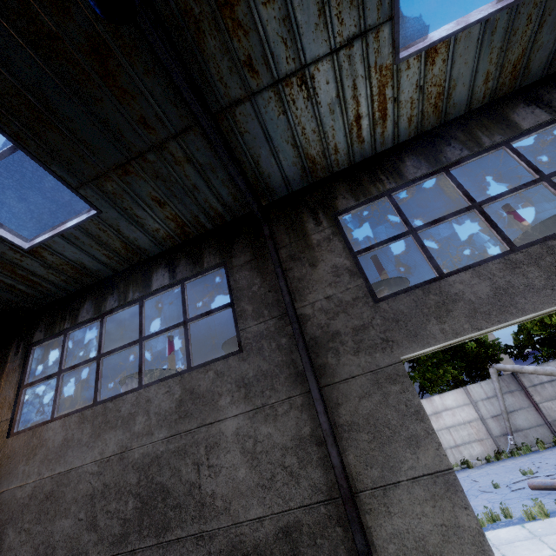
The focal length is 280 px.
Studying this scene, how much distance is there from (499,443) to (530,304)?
689 inches

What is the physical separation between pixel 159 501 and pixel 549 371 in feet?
66.6

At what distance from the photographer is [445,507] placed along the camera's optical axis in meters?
3.26

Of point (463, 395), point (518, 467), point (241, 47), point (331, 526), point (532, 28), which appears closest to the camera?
point (331, 526)

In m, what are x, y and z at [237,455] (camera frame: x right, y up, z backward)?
(-0.62, -2.71, -4.24)

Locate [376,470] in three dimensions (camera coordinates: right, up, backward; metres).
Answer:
(1.28, -2.51, -3.62)

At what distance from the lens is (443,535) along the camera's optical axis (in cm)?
317

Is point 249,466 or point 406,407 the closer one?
point 406,407

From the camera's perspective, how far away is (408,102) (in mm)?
5207

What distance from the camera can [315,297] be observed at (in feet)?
16.2

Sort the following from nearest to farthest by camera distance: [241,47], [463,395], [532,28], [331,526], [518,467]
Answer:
[331,526]
[241,47]
[532,28]
[518,467]
[463,395]

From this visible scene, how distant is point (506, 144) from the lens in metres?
5.08

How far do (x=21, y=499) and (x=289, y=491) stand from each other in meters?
5.20

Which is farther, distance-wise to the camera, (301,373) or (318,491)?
(301,373)

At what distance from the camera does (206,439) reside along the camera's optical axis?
4504 millimetres

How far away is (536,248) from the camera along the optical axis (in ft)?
13.5

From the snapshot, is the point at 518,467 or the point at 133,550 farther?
the point at 518,467

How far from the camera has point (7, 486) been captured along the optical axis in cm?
535

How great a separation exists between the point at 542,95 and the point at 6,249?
11.0 meters

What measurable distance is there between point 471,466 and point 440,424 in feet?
8.27

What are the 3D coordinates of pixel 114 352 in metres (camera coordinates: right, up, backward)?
(-3.53, -1.60, -6.00)

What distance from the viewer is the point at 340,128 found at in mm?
5312

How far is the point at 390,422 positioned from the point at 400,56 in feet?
18.7
